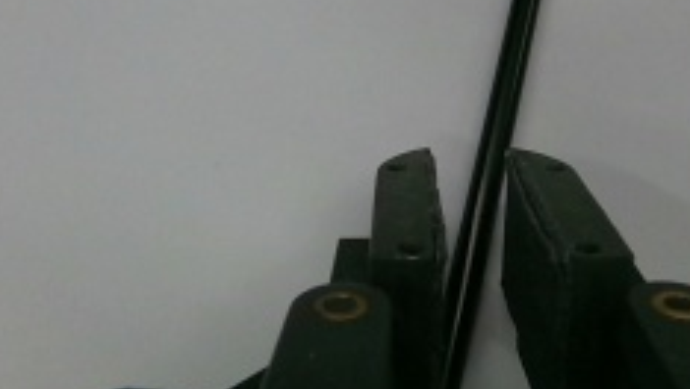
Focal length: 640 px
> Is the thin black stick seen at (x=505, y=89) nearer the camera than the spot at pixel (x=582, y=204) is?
No.
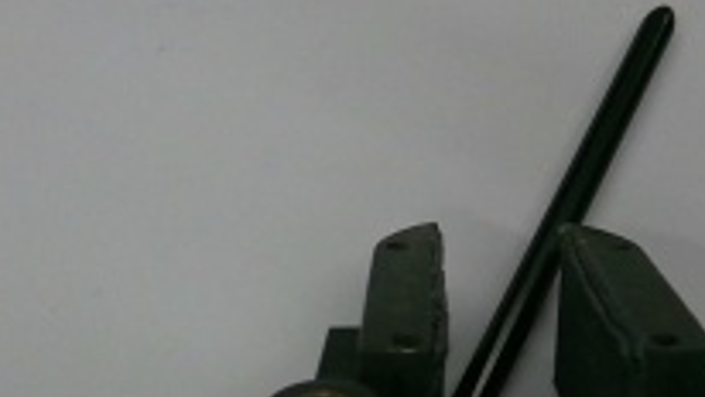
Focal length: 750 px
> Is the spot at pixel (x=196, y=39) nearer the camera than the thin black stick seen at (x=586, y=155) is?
No.
